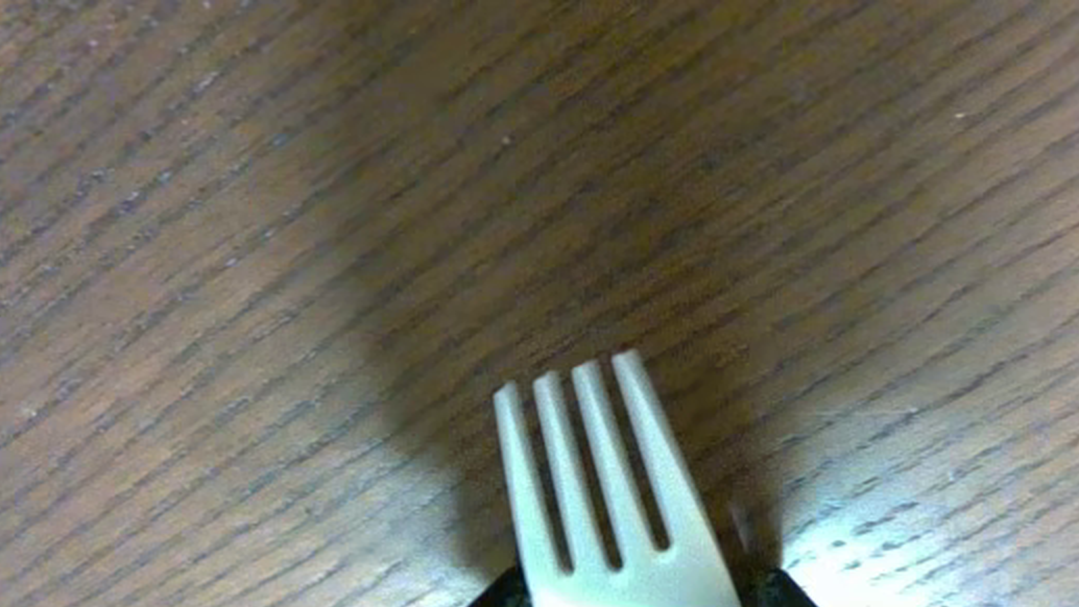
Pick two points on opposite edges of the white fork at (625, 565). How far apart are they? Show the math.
Physical span ≈ 2.5 cm
Opposite edges: (531, 594), (715, 539)
Apparent span = √((715 - 531)² + (594 - 539)²) = 192 px
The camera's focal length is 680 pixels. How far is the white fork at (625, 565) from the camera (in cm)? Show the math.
Depth = focal length · physical span / apparent span = 680 · 2.5 / 192 = 8.9 cm
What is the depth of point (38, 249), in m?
0.08
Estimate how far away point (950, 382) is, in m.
0.08
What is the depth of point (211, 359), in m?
0.09
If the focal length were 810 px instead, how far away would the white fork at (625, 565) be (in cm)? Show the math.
Depth = focal length · physical span / apparent span = 810 · 2.5 / 192 = 10.5 cm
